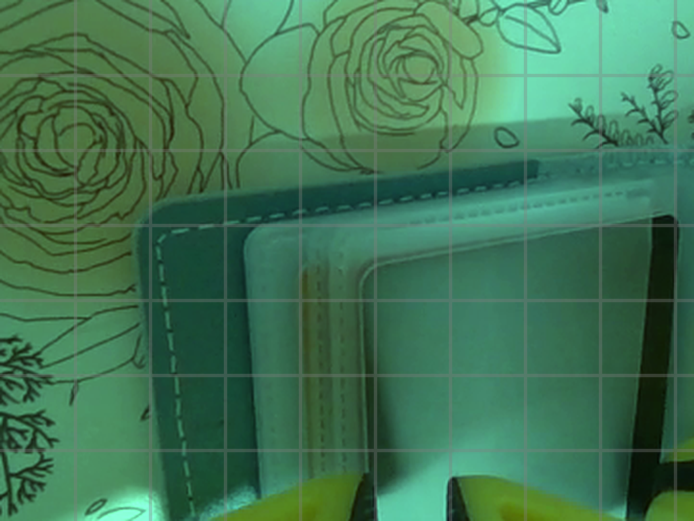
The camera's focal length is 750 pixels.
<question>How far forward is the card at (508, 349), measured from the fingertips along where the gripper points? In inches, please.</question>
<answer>0.8 inches</answer>
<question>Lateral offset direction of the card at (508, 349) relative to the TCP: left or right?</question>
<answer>right</answer>
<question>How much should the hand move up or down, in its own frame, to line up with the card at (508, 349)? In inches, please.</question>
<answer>up by 0.4 inches</answer>
